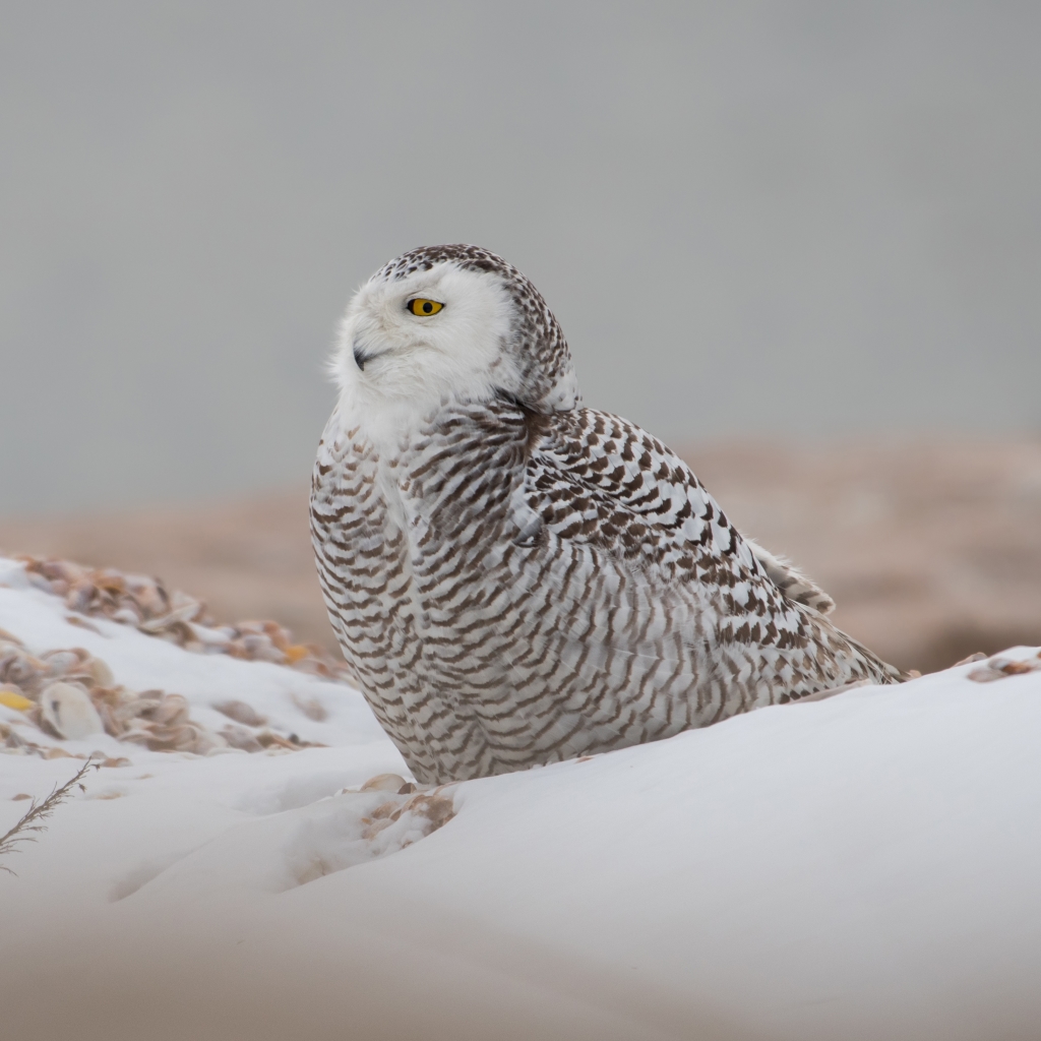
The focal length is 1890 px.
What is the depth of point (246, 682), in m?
1.689
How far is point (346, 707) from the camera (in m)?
1.725
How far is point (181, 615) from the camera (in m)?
1.760
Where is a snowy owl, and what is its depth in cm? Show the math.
Location: (532, 546)
Edge pixels: (341, 350), (716, 721)
Size in pixels = sqrt((716 - 341)^2 + (721 - 350)^2) = 528 px
True size ≈ 35.0 cm
Distance = focal length * true size / size in pixels = 1890 * 35.0 / 528 = 125.3 cm
